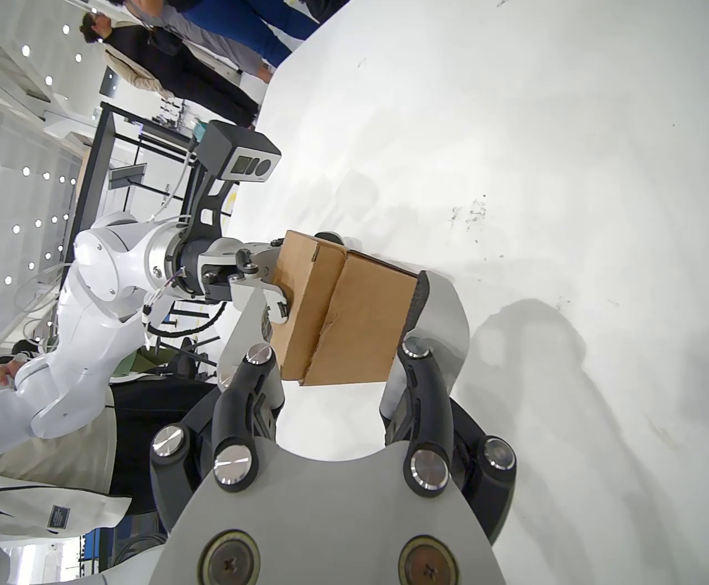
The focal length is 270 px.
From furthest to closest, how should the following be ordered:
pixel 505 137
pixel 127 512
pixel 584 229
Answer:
1. pixel 127 512
2. pixel 505 137
3. pixel 584 229

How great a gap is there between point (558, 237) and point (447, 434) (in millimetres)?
126

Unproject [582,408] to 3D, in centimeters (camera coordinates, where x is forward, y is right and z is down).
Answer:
(11.1, 11.2, 5.6)

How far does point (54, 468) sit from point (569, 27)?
1.019m

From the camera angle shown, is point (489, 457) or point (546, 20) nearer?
point (489, 457)

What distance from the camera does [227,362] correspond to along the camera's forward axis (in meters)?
0.090

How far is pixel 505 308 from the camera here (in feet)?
0.480

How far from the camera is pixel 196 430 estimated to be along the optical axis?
0.072m

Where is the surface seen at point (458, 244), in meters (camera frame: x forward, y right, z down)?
(0.176, 0.080, -0.027)

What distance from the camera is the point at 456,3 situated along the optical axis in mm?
209

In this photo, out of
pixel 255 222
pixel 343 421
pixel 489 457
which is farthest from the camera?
pixel 255 222

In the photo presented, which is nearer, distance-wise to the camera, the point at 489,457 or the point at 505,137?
the point at 489,457

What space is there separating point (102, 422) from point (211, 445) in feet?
2.817

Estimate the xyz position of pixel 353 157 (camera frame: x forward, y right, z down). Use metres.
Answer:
(0.292, 0.015, -0.142)

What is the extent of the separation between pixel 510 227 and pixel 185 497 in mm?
183

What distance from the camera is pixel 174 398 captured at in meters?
0.854

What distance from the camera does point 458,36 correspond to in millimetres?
203

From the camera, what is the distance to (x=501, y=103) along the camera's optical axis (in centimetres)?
16.6

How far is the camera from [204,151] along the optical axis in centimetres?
19.6

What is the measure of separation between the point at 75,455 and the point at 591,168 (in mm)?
963

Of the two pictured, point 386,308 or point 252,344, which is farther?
point 386,308

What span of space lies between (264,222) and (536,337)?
0.430 m

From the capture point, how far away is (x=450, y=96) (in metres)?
0.201
